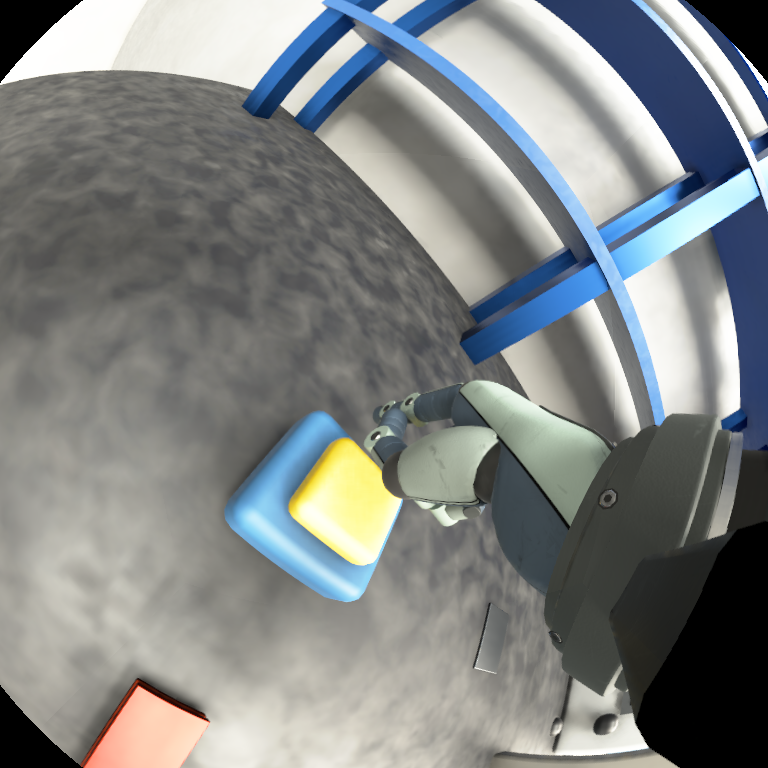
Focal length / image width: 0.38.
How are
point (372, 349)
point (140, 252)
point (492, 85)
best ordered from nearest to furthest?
1. point (140, 252)
2. point (372, 349)
3. point (492, 85)

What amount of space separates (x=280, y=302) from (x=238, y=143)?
1.250 feet

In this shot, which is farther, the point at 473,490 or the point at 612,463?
the point at 473,490

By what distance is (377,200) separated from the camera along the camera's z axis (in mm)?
683

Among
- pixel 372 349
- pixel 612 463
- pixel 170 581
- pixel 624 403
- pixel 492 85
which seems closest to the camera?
pixel 612 463

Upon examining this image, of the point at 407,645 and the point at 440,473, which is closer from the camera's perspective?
the point at 440,473

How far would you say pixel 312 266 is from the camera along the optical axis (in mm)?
353

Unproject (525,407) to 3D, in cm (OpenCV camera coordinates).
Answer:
(4.4, 0.7, 8.3)

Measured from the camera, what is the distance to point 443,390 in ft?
0.437

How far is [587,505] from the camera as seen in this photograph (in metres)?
0.043

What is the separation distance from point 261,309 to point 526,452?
26.8 cm

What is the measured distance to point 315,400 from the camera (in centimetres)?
26.8

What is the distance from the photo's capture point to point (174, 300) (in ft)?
0.645

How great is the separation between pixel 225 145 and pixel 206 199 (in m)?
0.195

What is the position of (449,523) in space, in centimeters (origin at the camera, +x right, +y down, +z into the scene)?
(2.9, 6.1, 11.7)

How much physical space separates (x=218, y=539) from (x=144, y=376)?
0.404 ft

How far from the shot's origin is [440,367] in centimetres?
48.4

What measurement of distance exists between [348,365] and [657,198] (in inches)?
33.34

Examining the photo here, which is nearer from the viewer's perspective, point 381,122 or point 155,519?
point 155,519

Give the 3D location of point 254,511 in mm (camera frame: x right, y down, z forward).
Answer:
(-66, 65, 130)

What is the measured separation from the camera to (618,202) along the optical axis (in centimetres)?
54.4

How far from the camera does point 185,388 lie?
0.593ft

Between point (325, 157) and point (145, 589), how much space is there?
86.0 cm
